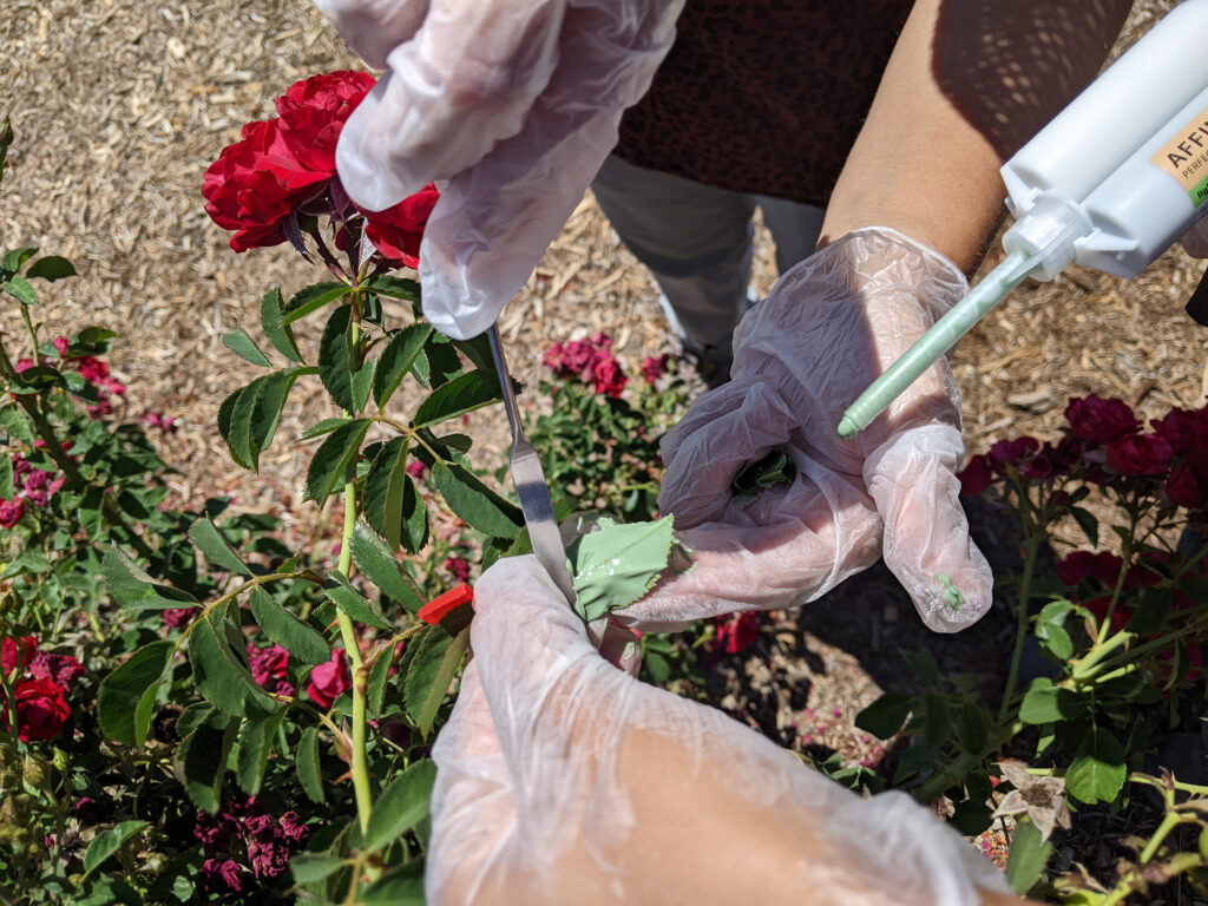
Query: Need to know how much deeper the point at (946, 138) is than the metal forceps located at (533, 485).
Result: The gap is 8.7 cm.
Query: Could you estimate how far the green stem located at (352, 649) is from the camera?
Result: The green stem located at (352, 649) sits about 43.8 cm away.
Query: What is the true 3D distance from the metal forceps located at (533, 485) to the green stem located at (352, 649)?
Result: Looks like 9.3 cm.
Query: How far does the point at (126, 688) lie from the point of view of this shot?
Result: That's 41.9 cm.
Query: The red rose bloom located at (257, 186) closer than the clear plastic glove located at (832, 471)?
Result: Yes
Query: What's the straight distance from the point at (1048, 194) over to the clear plastic glove located at (832, 471)?
Result: I get 15.4 cm.
Query: Give me the range from the camera to the point at (1048, 194).
Result: 41.8 cm.
